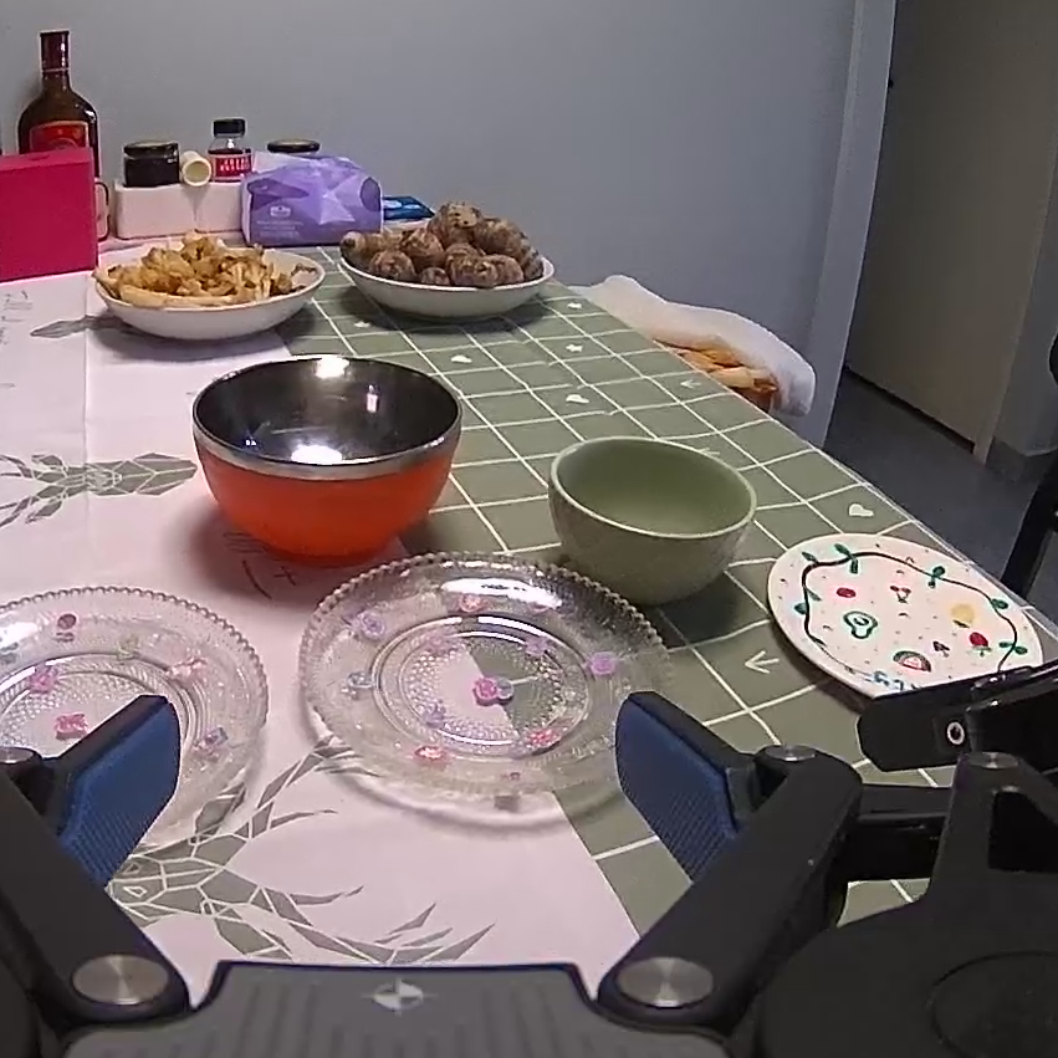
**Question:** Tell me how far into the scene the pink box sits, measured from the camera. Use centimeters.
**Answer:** Around 84.8 centimetres

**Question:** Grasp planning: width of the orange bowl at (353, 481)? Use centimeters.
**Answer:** Around 11.2 centimetres

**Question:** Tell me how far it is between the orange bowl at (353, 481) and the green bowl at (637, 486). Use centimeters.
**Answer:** Around 15.5 centimetres

